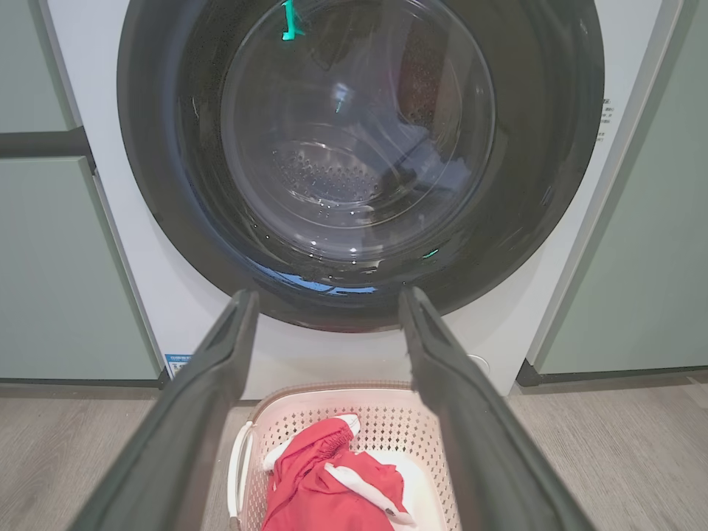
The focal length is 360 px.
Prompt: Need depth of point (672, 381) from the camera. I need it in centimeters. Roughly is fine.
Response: Point (672, 381) sits about 77 cm away.

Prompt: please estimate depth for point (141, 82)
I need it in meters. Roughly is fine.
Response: The depth is 0.33 m.

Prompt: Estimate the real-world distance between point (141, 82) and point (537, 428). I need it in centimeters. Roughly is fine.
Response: It comes to 79 cm.

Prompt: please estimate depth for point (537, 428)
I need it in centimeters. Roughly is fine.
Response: About 67 cm from the camera.

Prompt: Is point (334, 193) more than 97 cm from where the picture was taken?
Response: nope

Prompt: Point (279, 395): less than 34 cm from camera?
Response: nope

